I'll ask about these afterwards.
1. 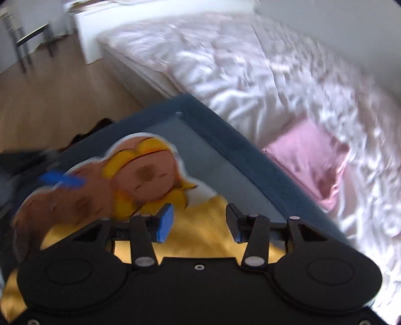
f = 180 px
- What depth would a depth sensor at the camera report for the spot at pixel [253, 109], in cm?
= 39.4
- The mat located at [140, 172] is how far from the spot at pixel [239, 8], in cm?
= 195.4
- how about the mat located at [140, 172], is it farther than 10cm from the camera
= Yes
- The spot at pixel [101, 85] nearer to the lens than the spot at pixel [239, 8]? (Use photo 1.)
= Yes
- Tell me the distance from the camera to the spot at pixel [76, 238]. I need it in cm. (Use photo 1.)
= 6.1
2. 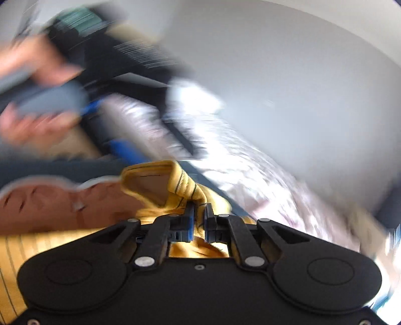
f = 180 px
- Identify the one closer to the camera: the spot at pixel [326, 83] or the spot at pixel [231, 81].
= spot at pixel [326, 83]
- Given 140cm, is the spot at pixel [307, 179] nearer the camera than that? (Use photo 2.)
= No
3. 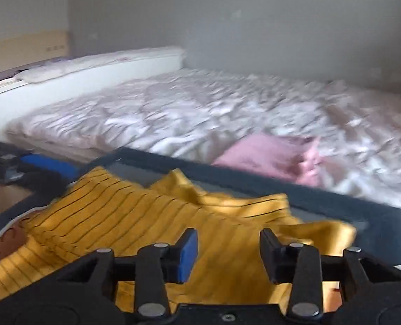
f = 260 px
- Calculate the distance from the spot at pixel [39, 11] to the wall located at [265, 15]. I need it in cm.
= 282.7
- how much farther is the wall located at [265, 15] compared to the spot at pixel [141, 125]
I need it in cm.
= 105.2
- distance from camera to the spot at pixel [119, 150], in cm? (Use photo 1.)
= 26.4
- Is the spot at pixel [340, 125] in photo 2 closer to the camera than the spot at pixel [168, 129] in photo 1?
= No
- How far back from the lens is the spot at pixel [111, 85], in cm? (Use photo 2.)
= 11.5
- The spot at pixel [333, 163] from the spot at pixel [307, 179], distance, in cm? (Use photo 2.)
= 34.8
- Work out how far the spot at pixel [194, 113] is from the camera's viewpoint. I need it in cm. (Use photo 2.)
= 171.4
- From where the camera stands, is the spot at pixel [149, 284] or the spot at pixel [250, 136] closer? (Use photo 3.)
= spot at pixel [149, 284]
